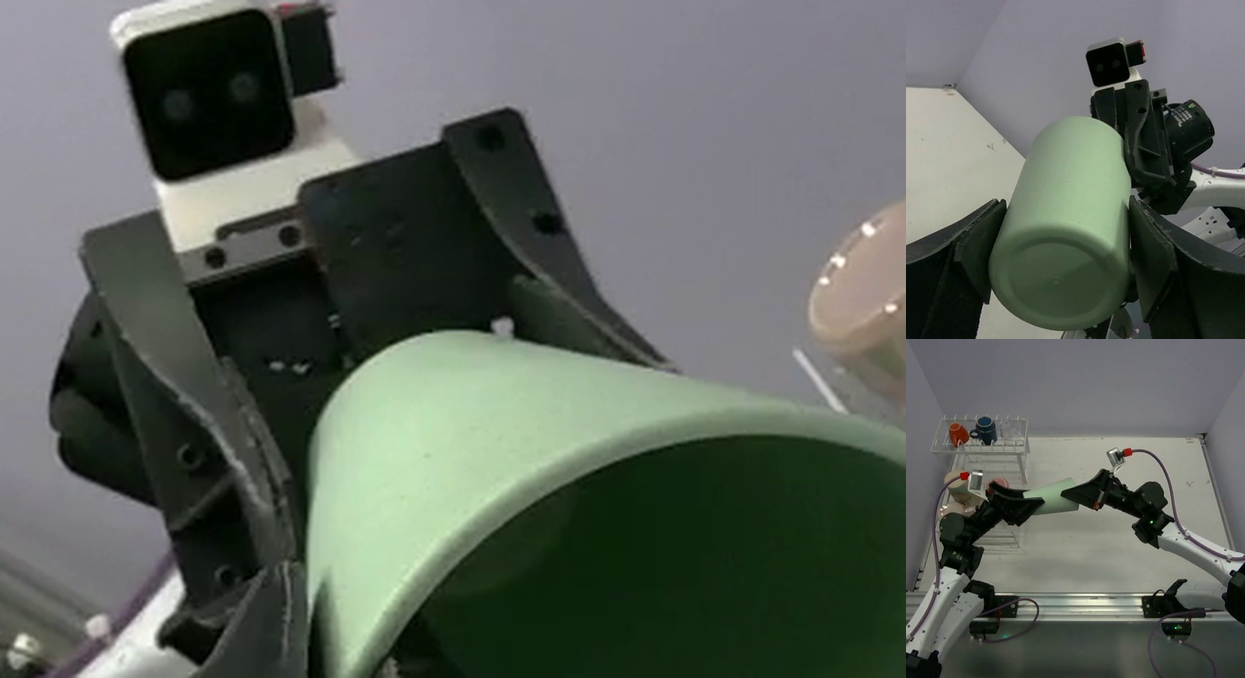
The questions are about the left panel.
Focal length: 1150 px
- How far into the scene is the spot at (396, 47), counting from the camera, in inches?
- Depth: 25 in.
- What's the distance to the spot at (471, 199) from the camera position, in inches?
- The spot at (471, 199) sits about 11 in away.
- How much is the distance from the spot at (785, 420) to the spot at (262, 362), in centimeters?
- I'd say 18 cm.
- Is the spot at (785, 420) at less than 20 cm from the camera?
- Yes
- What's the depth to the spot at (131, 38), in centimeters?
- Somewhere near 28 cm.
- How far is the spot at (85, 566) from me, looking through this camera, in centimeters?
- Looks like 79 cm.
